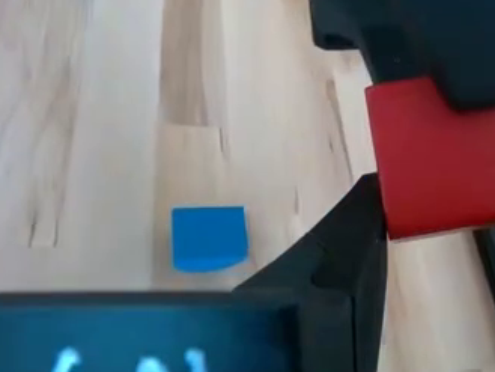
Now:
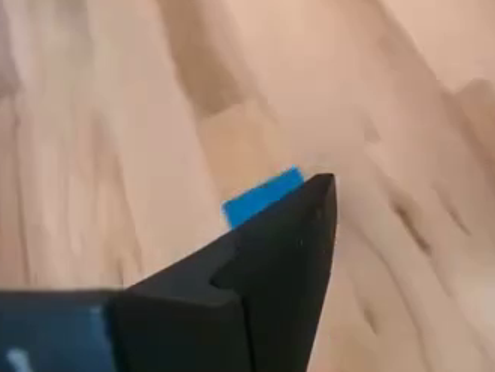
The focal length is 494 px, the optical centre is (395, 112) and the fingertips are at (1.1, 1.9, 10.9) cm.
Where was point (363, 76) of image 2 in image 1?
[307, 159]
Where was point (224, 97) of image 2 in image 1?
[193, 114]
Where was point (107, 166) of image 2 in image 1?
[62, 114]
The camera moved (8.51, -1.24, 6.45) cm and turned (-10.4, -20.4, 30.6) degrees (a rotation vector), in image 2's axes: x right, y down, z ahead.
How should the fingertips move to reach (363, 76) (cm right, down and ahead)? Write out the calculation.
Match in image 1: (307, 159)
Lens distortion: small
Corrected for the turn = (307, 159) rotated by (10.4, 20.4, -30.6) degrees = (490, 64)
Parallax in x = 490 - 363 = 127 px
Pixels from centre = 490 - 395 = 95 px
Depth = (focal length * move right - pixels from centre * move ahead) / parallax = (494 * 8.51 - 95 * 6.45) / 127 = (4203.94 - 612.75) / 127 = 3591.19 / 127 = 28.3 cm
Right of the camera = (x - centre x) * depth / focal length = (363 - 395) * 28.3 / 494 = -1.8 cm
Down from the camera = (y - centre y) * depth / focal length = (76 - 112) * 28.3 / 494 = -2.1 cm
Offset = (right, down, depth) - fingertips = (-1.8, -2.1, 28.3) - (1.1, 1.9, 10.9) = (-2.9, -4.0, 17.4) cm
Between the fingers? no
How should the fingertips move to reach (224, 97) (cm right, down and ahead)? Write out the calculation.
Match in image 1: (193, 114)
Lens distortion: small
Corrected for the turn = (193, 114) rotated by (10.4, 20.4, -30.6) degrees = (376, 81)
Parallax in x = 376 - 224 = 152 px
Pixels from centre = 376 - 395 = -19 px
Depth = (focal length * move right - pixels from centre * move ahead) / parallax = (494 * 8.51 - (-19) * 6.45) / 152 = (4203.94 - (-122.55)) / 152 = 4326.49 / 152 = 28.5 cm
Right of the camera = (x - centre x) * depth / focal length = (224 - 395) * 28.5 / 494 = -9.9 cm
Down from the camera = (y - centre y) * depth / focal length = (97 - 112) * 28.5 / 494 = -0.9 cm
Offset = (right, down, depth) - fingertips = (-9.9, -0.9, 28.5) - (1.1, 1.9, 10.9) = (-11.0, -2.8, 17.6) cm
Between the fingers? no
